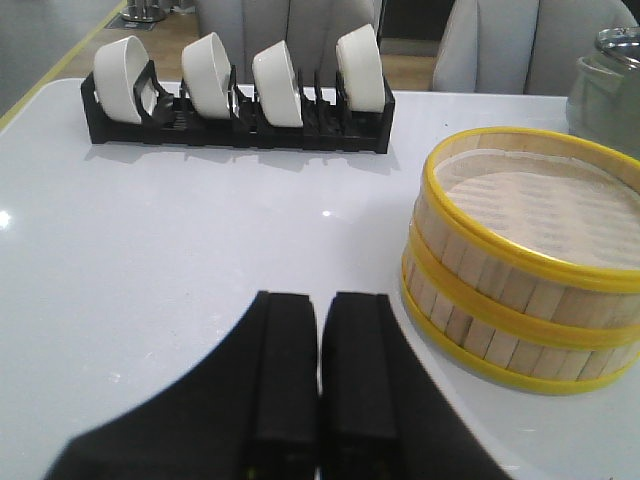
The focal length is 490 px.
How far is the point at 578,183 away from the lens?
0.48 m

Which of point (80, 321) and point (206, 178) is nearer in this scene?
point (80, 321)

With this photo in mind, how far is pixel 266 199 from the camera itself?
0.58m

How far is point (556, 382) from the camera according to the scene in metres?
0.38

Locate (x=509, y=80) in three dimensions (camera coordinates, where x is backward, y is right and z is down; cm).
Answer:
(-105.6, 40.3, -29.4)

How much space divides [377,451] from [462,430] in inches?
0.52

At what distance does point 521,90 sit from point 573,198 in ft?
2.29

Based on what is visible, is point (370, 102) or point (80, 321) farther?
point (370, 102)

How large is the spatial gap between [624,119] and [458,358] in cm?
46.7

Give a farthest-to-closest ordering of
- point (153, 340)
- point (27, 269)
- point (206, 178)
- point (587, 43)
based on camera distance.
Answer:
point (587, 43), point (206, 178), point (27, 269), point (153, 340)

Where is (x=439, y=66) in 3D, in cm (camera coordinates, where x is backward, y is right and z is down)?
(-95.3, 22.9, -29.3)

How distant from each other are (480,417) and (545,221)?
17.4 centimetres

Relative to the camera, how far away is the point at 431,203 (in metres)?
0.39

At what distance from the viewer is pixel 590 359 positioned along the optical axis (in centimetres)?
36.9

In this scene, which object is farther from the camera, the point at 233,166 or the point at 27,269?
the point at 233,166

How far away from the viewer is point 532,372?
0.38 meters

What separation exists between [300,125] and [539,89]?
66.0 centimetres

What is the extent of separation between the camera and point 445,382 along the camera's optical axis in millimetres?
395

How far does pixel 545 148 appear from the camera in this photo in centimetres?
49.4

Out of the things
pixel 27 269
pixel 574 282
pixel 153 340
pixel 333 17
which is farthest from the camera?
pixel 333 17

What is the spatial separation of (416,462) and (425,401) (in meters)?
0.01

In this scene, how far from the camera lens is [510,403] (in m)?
0.38

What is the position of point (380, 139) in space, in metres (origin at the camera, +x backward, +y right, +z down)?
(-0.681, 0.083, -0.109)
